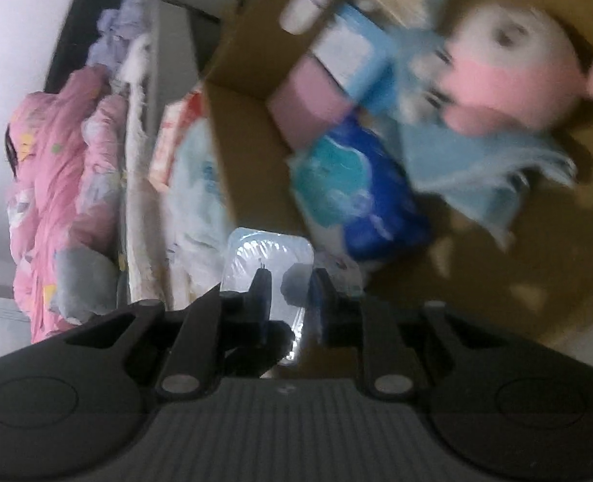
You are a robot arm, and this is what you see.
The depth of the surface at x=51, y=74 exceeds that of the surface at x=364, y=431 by 1.545m.
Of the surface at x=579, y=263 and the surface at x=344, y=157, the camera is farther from the surface at x=344, y=157.
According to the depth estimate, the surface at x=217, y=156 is 0.316m from the camera.
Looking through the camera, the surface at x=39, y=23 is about 1.361m away.
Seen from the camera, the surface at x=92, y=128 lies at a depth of 1.036m.
